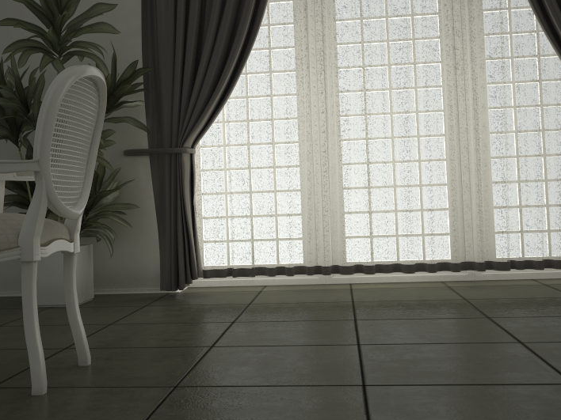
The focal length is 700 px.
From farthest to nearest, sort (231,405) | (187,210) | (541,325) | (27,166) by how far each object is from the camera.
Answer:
(187,210) → (541,325) → (27,166) → (231,405)

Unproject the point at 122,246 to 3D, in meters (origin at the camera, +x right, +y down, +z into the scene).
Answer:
(-1.08, 0.25, 4.74)

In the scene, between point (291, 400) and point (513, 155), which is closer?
point (291, 400)

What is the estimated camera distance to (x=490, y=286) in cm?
446

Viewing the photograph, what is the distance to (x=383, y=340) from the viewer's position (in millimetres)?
2863

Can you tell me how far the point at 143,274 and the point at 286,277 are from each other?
982mm

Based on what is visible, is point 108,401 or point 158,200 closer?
point 108,401

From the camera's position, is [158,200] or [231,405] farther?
[158,200]

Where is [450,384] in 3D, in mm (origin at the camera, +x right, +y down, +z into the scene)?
(510, 525, 2158)

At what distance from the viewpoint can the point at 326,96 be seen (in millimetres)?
4533

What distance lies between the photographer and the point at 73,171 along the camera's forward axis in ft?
7.90

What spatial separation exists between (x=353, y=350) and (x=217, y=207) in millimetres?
2120

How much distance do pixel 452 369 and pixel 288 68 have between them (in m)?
2.69

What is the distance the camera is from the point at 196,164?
466cm

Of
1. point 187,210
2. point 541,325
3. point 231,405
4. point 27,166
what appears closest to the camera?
point 231,405

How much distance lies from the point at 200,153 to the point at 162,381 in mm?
2543

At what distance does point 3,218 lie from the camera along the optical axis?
2.28 metres

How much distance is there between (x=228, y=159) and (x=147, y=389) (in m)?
2.56

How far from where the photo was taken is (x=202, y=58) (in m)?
4.37

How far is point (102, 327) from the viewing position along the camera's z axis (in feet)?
11.2

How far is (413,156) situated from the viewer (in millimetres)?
4555

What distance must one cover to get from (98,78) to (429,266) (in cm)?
274

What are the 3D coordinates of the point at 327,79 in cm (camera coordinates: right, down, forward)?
(31, -85, 454)
